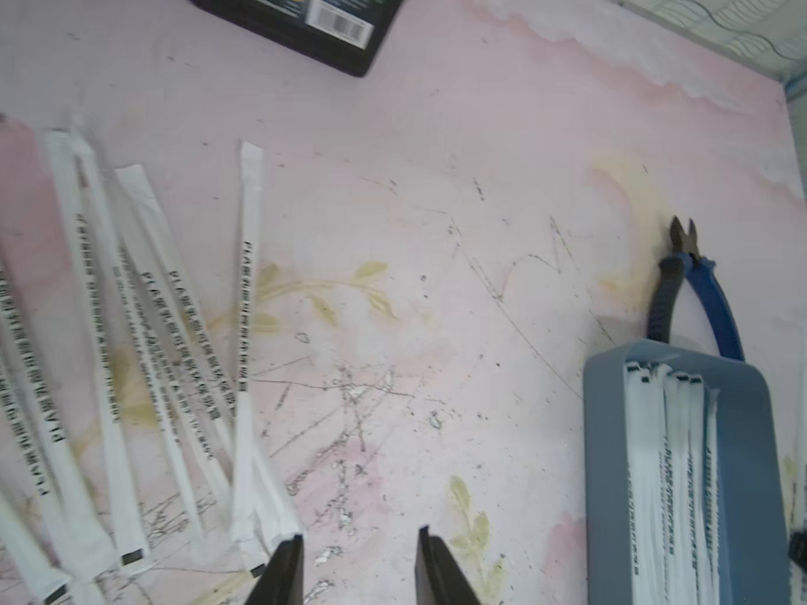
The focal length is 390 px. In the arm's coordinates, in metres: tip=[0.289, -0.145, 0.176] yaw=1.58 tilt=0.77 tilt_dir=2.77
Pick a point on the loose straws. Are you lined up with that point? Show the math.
Loose straws: pixel (100, 363)
Going straight down, the gripper lands at: (275, 490)
Offset right in the image ≈ -0.100 m
Offset up in the image ≈ 0.068 m
Image right, in the arm's axes = (cos(yaw), sin(yaw)) = (cos(1.58), sin(1.58)) = (-0.009, 1.000)
Image up, in the arm's axes = (-sin(yaw), cos(yaw)) = (-1.000, -0.009)
Move = offset right × image right + offset up × image up = -0.100 × (-0.009, 1.000) + 0.068 × (-1.000, -0.009) = (-0.067, -0.101) m
Target = tip + move = (0.289, -0.145) + (-0.067, -0.101) = (0.222, -0.246) m
Length of the move = √((-0.067)² + (-0.101)²) = 0.121 m
Lined up (within 0.02 m)? 0.121 ≥ 0.02, so no
